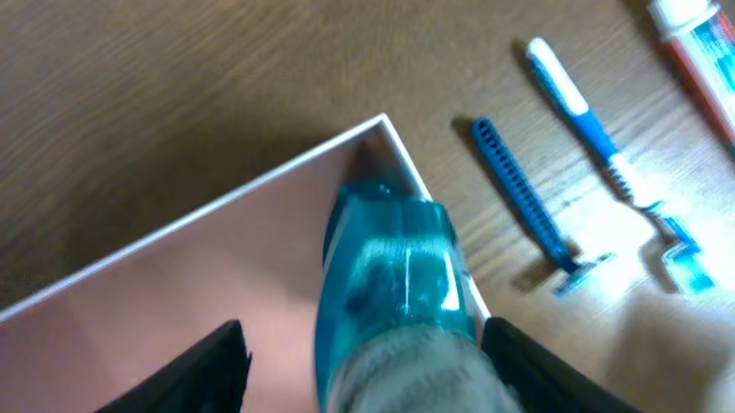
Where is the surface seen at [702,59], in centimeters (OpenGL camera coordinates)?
(18.3, 8.2, -20.3)

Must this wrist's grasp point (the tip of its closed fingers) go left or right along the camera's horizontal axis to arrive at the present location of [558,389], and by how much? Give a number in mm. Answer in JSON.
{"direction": "right", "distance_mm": 32}

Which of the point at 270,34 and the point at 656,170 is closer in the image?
the point at 270,34

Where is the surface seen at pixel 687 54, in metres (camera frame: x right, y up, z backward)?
(0.177, 0.086, -0.206)

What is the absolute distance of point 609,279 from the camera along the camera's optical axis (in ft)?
0.759

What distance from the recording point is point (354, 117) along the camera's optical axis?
0.211 meters

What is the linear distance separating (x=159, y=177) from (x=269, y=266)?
7.9cm

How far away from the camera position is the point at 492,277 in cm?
22.6

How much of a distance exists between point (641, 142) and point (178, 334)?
299mm

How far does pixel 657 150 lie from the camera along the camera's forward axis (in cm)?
22.5

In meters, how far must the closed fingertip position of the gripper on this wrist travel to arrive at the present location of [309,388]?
0.153

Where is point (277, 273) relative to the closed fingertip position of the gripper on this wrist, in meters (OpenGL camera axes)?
(-0.052, -0.004, -0.120)

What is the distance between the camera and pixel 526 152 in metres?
0.220

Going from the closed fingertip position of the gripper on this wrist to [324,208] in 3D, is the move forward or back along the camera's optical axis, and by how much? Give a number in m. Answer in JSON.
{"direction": "forward", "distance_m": 0.116}

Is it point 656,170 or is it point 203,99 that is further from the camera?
point 656,170

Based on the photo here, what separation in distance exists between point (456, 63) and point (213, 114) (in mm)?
140

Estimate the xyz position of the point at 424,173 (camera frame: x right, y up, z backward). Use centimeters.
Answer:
(3.2, 2.0, -21.7)

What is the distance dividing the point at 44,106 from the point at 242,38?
0.371ft

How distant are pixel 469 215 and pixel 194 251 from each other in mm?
160

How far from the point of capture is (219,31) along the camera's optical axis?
0.202m

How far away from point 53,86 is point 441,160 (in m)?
0.216

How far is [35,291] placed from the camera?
0.208 m

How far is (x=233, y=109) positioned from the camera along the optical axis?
20.6 centimetres

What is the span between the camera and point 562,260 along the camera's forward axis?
22.1 centimetres

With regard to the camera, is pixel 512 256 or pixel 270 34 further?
pixel 512 256
